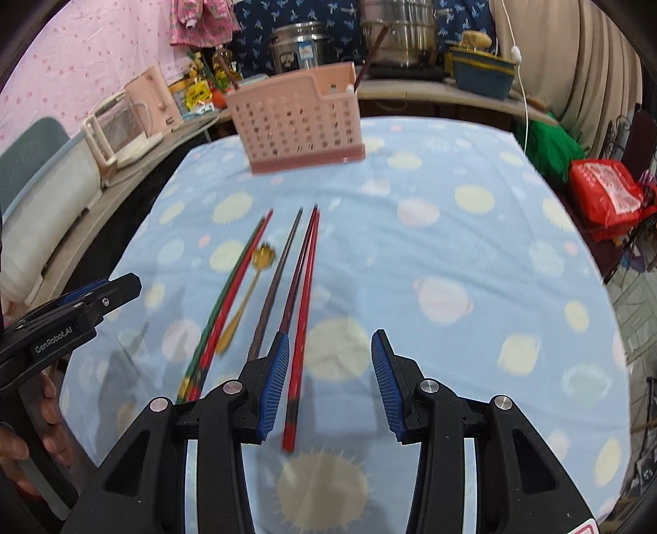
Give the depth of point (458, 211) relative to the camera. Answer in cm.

25.3 cm

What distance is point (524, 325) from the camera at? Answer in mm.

165 mm

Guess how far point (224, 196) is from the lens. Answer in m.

0.355 m

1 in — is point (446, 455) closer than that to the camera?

no

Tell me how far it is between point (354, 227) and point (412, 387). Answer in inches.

8.0 in

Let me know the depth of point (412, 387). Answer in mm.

78 mm

